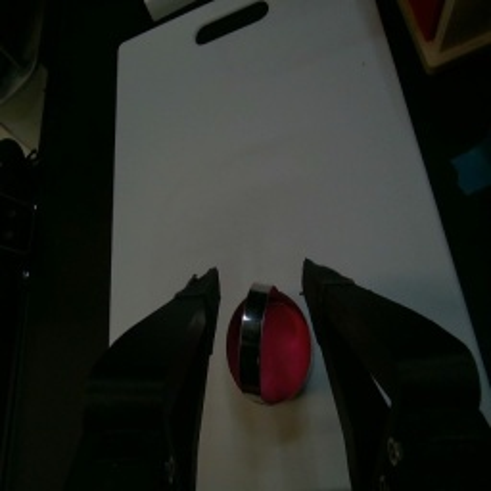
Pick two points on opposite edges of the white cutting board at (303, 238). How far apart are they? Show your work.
Physical span ≈ 25.0 cm
Opposite edges: (111, 295), (433, 200)
Span in the image = sqrt((433 - 111)^2 + (295 - 200)^2) = 336 px
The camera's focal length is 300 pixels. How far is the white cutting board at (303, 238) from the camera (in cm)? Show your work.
Distance from the camera = focal length * physical span / span in the image = 300 * 25.0 / 336 = 22.3 cm
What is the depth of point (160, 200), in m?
0.263
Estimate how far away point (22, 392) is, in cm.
26.7
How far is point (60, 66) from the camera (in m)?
0.366
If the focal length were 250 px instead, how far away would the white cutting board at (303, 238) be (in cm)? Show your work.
Distance from the camera = focal length * physical span / span in the image = 250 * 25.0 / 336 = 18.6 cm
